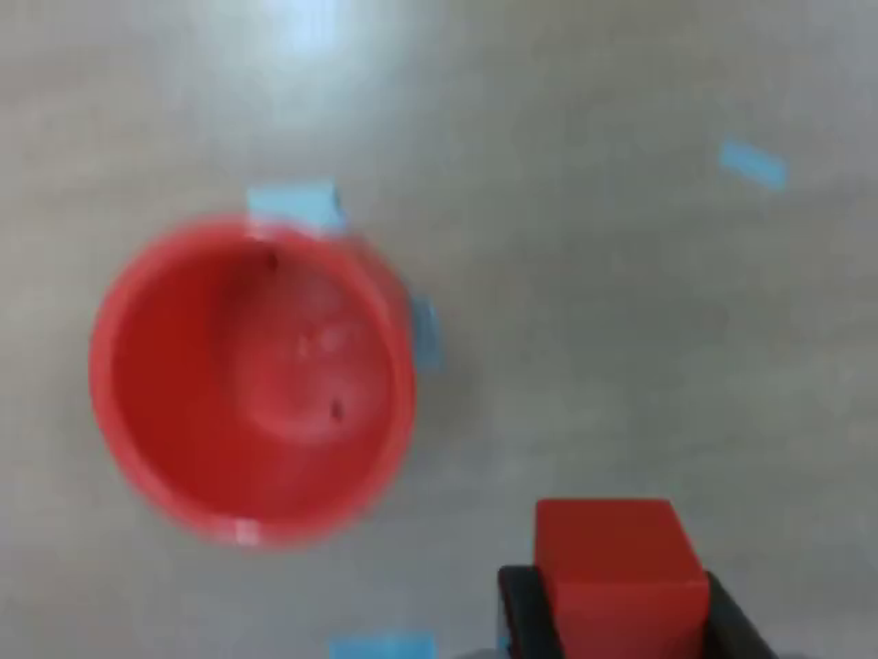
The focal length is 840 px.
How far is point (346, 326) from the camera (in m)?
0.309
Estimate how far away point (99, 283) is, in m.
0.320
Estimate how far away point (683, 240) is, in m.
0.298
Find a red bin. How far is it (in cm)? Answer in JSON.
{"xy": [251, 370], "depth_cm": 31.4}
